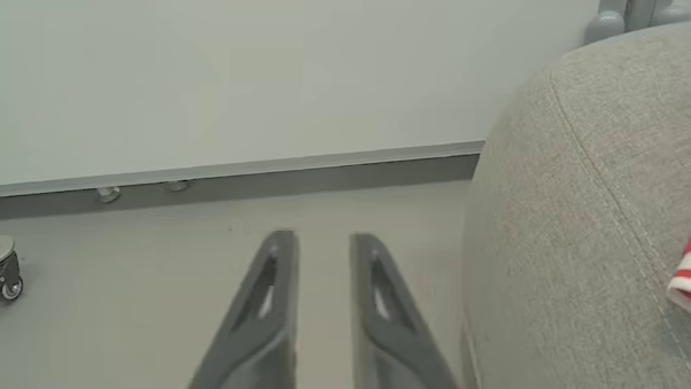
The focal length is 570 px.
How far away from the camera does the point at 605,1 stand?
2.078 feet

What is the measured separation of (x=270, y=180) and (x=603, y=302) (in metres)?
0.625

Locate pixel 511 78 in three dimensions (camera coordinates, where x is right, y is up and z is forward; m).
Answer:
(0.197, 0.138, 0.689)

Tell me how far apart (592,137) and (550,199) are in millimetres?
40

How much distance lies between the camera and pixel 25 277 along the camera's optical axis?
724mm

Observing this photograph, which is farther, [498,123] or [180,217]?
[180,217]

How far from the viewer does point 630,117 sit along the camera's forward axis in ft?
1.022

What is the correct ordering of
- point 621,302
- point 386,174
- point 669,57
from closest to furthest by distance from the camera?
point 621,302 < point 669,57 < point 386,174

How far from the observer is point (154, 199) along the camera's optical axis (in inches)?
32.55

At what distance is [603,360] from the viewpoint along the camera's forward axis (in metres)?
0.249

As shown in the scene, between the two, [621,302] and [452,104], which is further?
[452,104]

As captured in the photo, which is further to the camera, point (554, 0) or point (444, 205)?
point (444, 205)

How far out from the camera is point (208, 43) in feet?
2.095

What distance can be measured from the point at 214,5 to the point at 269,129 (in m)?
0.171

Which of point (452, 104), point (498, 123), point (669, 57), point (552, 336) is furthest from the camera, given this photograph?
point (452, 104)

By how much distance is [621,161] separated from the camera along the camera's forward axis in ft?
0.969

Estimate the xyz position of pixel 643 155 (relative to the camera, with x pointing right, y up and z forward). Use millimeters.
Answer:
(148, 19, 290)

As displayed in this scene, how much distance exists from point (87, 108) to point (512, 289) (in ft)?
1.870

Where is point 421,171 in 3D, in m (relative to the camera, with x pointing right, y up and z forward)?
(0.110, 0.033, 0.825)

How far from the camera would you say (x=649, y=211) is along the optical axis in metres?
0.267

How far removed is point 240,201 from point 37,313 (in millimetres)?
304

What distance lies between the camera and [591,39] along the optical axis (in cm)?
65.8

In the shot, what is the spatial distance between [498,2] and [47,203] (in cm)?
70.0
